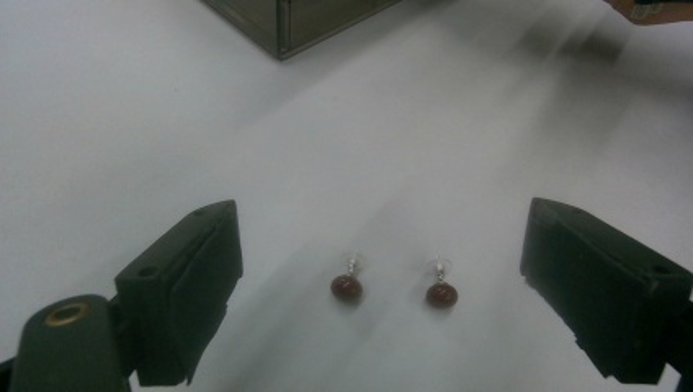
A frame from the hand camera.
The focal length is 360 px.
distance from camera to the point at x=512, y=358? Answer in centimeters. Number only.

12.8

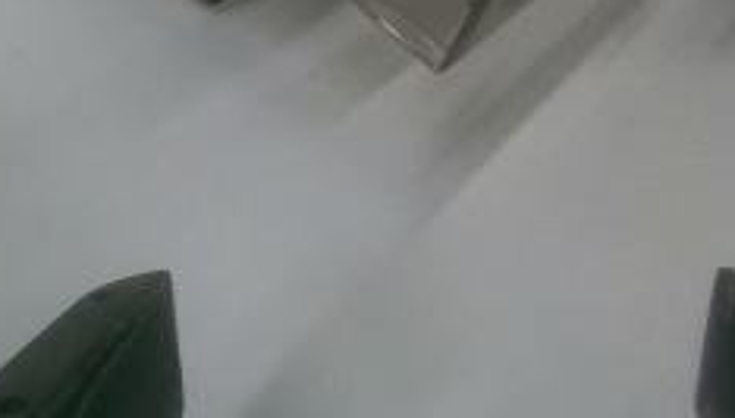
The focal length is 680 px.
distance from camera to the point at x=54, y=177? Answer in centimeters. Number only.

16.1

